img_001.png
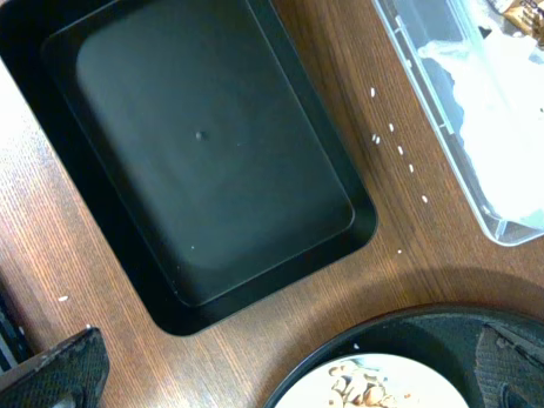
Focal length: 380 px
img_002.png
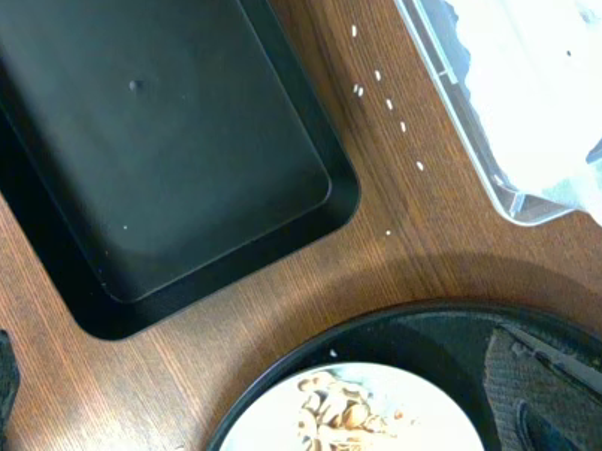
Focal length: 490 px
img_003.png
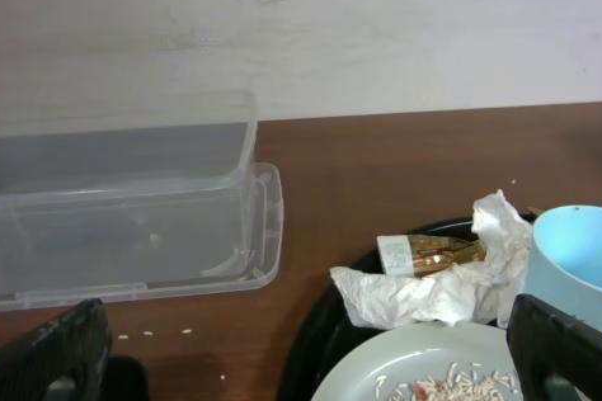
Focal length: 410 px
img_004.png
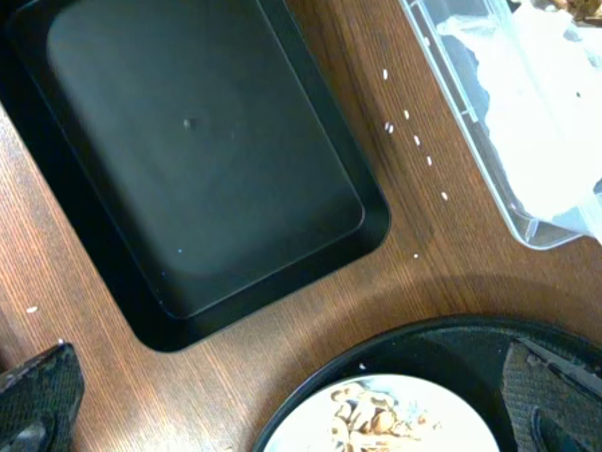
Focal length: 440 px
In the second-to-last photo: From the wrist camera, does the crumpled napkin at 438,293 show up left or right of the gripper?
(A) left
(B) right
(B) right
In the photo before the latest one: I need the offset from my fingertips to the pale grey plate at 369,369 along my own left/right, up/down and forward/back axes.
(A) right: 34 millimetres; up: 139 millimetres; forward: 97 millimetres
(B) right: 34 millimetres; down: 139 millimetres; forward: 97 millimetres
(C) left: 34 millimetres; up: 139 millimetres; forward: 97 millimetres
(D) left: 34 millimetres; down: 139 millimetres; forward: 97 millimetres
(B) right: 34 millimetres; down: 139 millimetres; forward: 97 millimetres
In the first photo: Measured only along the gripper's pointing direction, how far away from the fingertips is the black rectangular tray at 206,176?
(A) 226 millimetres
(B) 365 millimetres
(A) 226 millimetres
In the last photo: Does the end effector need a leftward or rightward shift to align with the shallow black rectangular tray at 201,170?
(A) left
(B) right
(A) left
